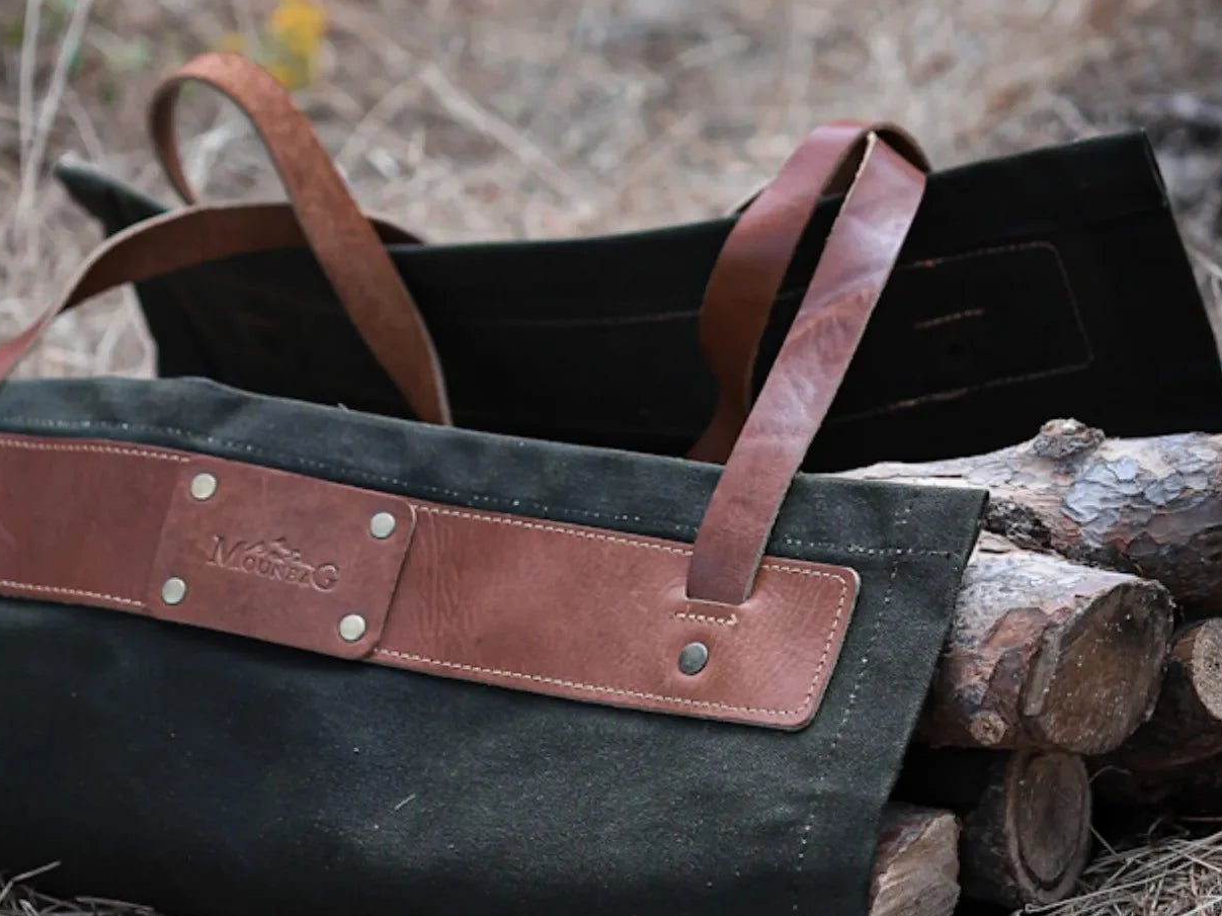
How much jaw opening does the pine log at (x=1046, y=654) require? Answer in a sentence.
Answer: I'd estimate 8.5 centimeters.
Which of the pine log at (x=1046, y=654) and the leather handle at (x=209, y=244) is at the front, depth-wise? Answer in a sentence.
Answer: The pine log is in front.
What is the distance between the leather handle at (x=209, y=244) and the brown leather panel at (x=327, y=568), measured point to point? Tell me briefly.
Answer: Best guess: 21.0 centimeters.
